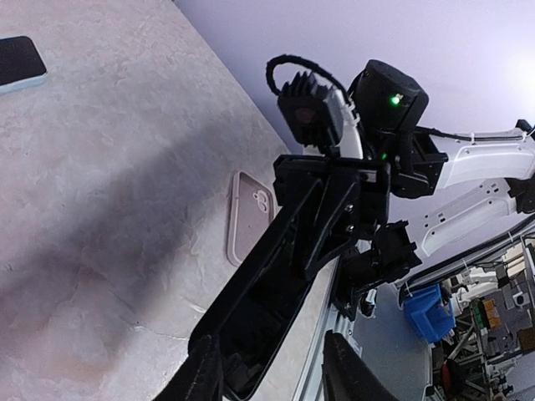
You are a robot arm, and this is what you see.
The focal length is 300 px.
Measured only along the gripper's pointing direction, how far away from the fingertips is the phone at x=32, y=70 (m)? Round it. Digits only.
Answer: 0.19
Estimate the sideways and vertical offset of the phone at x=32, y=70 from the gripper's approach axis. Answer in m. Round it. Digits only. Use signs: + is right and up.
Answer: (-0.24, 0.11)
